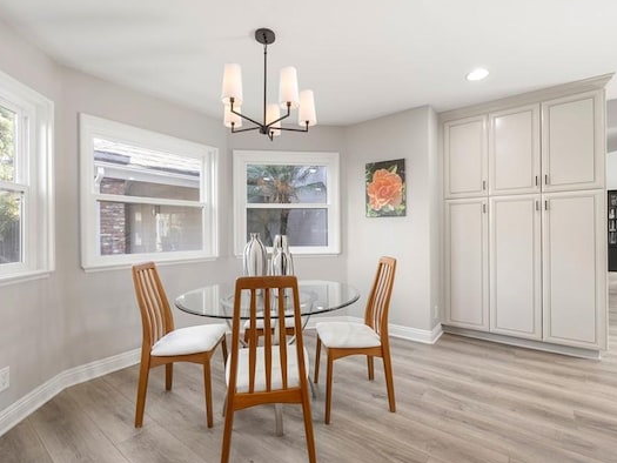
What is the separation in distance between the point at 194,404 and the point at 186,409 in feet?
0.22

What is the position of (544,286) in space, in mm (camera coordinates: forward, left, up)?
(2781, -2180, -508)

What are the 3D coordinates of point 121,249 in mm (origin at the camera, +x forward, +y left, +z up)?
(2773, 1617, -164)

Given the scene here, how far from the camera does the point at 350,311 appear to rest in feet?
12.2

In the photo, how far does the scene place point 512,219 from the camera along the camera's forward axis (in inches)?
116

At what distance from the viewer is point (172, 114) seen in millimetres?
3118

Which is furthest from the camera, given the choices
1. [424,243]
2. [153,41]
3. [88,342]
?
[424,243]

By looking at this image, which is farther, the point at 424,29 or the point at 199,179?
the point at 199,179

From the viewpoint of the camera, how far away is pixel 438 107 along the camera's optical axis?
10.5 ft

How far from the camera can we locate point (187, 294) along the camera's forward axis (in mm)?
2244

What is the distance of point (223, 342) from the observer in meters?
2.35

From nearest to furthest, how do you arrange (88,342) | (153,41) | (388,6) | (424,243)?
(388,6) < (153,41) < (88,342) < (424,243)

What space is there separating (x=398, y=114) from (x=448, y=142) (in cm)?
61

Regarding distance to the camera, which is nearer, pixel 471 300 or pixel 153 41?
pixel 153 41

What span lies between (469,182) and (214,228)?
2.75 metres

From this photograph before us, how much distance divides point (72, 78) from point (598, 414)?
430 centimetres

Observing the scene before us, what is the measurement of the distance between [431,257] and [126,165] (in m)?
3.04

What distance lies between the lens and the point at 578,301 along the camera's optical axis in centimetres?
263

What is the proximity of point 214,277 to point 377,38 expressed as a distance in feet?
8.80

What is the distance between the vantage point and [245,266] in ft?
7.06

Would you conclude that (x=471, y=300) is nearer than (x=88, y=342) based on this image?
No

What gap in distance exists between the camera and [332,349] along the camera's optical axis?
189 centimetres

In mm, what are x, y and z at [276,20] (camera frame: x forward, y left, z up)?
(1893, 184, 1249)
